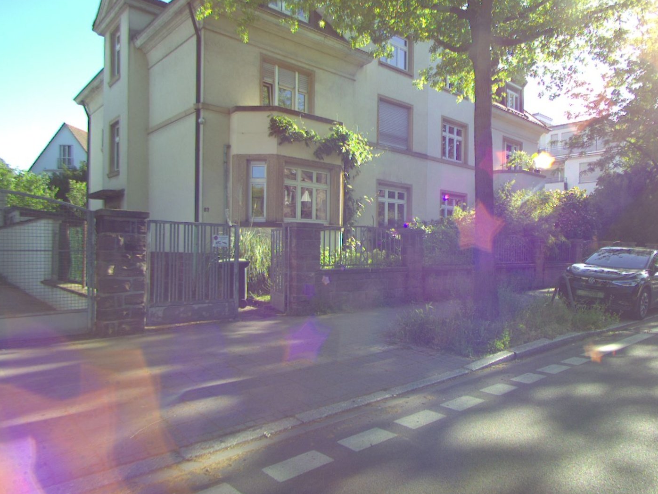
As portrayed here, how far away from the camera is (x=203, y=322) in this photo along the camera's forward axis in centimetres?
825

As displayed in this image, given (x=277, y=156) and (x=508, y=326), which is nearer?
(x=508, y=326)

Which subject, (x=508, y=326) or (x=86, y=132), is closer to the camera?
(x=508, y=326)

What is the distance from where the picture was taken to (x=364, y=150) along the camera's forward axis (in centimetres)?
1591

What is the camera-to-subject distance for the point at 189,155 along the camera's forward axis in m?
14.0

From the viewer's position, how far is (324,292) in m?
9.68

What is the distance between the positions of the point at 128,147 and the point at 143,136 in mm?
636

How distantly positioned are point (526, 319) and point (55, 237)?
1016 cm

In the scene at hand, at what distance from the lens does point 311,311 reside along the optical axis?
9351 millimetres

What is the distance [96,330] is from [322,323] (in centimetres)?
351

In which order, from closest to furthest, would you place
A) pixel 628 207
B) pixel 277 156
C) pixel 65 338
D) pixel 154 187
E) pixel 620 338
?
1. pixel 65 338
2. pixel 620 338
3. pixel 277 156
4. pixel 154 187
5. pixel 628 207

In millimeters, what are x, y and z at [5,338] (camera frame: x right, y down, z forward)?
(-4275, 1169, 6507)

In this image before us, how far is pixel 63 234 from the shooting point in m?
10.2

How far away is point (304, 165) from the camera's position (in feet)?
46.8

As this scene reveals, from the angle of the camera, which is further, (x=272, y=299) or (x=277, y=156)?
(x=277, y=156)

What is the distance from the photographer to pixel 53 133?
55054 millimetres

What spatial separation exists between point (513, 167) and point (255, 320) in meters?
18.2

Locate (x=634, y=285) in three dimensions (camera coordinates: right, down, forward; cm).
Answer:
(682, 82, 1002)

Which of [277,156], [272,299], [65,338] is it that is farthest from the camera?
[277,156]

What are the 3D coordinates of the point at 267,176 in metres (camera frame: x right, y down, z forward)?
(-1.72, -1.92, 13.45)

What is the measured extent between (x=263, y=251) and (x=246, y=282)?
3.37 feet

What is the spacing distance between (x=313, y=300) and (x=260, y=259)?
3.29m

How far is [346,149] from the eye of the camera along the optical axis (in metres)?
14.6
